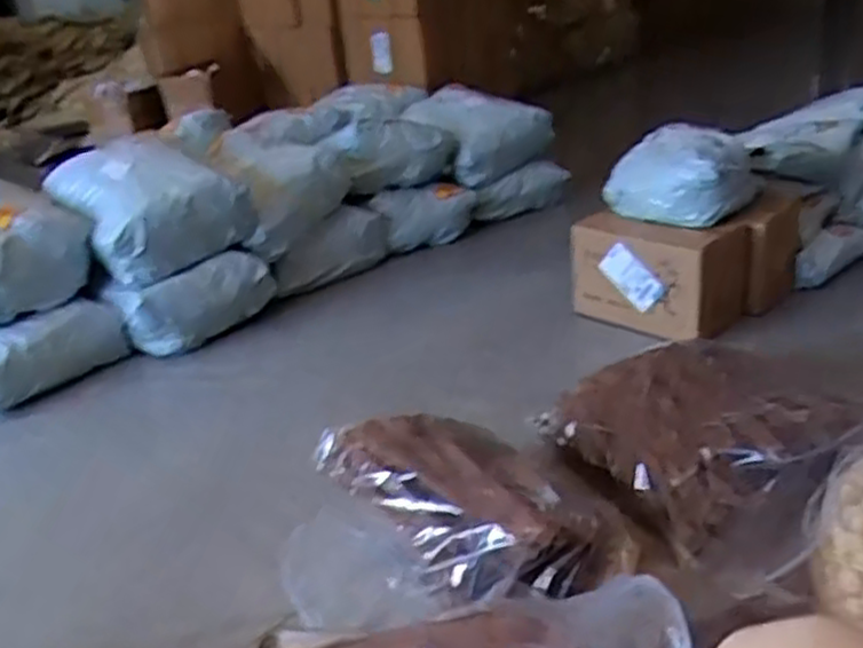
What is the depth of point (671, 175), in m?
1.544
